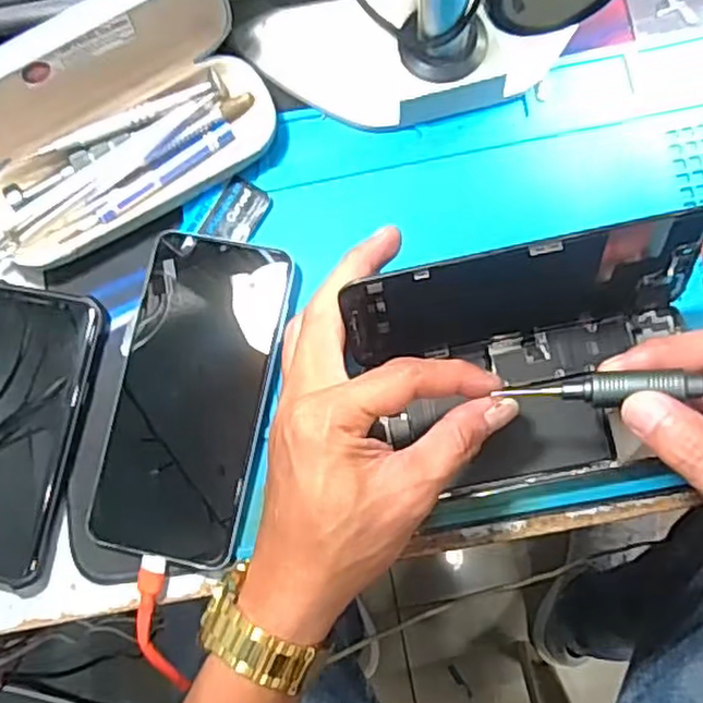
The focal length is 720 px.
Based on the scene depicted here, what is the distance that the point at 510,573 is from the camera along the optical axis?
1.034 m

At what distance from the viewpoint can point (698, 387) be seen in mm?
288

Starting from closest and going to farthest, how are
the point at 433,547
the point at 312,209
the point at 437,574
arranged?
the point at 433,547 < the point at 312,209 < the point at 437,574

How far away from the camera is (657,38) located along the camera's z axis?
0.398m

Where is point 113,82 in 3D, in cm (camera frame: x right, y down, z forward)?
(-12.4, -13.8, 38.5)

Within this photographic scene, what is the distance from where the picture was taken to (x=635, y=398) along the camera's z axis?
0.289 m

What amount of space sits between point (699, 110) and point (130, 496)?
67.4cm

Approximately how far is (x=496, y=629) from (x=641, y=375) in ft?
2.678

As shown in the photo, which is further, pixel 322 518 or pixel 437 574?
pixel 437 574

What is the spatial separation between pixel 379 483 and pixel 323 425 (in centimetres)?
3.3

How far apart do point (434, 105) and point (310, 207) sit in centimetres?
8.4

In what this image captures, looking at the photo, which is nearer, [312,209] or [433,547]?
[433,547]

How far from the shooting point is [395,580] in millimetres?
1028

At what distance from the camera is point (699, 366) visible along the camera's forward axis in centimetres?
29.4

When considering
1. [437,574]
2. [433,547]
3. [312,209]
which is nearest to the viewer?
[433,547]

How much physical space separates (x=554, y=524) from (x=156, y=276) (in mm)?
466

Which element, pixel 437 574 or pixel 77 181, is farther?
pixel 437 574

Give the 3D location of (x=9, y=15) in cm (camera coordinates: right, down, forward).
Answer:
(-17.2, -16.7, 37.5)

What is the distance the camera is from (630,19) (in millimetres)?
402

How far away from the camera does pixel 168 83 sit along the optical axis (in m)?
0.390

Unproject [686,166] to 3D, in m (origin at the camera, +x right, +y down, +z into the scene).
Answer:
(0.172, -0.094, 0.382)

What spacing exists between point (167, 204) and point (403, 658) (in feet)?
2.709

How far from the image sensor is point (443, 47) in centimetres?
36.8
